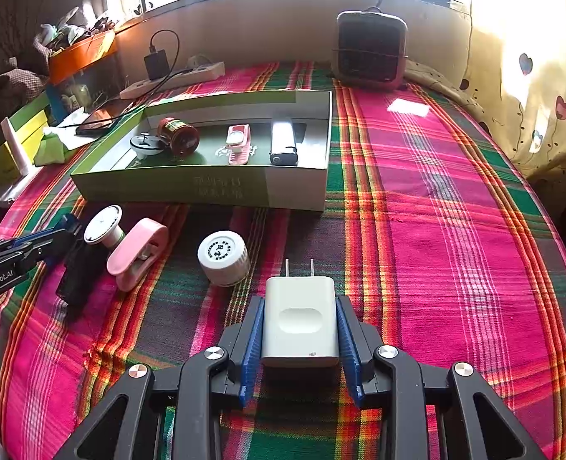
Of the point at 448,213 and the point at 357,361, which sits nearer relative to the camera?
the point at 357,361

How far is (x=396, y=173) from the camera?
0.651 ft

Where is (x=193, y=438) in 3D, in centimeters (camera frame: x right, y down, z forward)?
(-2.2, 4.9, 4.3)

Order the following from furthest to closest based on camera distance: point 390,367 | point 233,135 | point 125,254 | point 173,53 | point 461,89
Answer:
point 173,53 → point 461,89 → point 233,135 → point 125,254 → point 390,367

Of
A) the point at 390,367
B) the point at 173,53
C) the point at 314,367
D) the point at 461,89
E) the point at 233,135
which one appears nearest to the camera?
the point at 390,367

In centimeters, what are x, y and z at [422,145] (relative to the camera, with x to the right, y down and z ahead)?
(14.6, -9.2, 23.3)

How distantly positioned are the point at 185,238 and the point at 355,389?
0.14m

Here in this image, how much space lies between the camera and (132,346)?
4.65 inches

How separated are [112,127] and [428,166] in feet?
1.53

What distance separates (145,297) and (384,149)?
234 millimetres

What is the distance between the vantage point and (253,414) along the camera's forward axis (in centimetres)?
9.4

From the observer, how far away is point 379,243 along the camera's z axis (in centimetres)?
15.3

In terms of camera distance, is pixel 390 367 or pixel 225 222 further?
pixel 225 222

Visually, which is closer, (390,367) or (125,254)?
(390,367)

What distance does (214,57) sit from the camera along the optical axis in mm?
522

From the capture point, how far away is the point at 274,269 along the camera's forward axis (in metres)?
0.15

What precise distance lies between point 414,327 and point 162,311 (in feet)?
0.46

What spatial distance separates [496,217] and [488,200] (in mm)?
22

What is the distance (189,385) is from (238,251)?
0.08 meters

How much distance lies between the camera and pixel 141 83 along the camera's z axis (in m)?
0.47

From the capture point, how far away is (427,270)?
136 mm

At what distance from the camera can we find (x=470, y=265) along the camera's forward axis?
5.30 inches

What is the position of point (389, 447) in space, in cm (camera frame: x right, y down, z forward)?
(2.4, 5.1, 4.0)
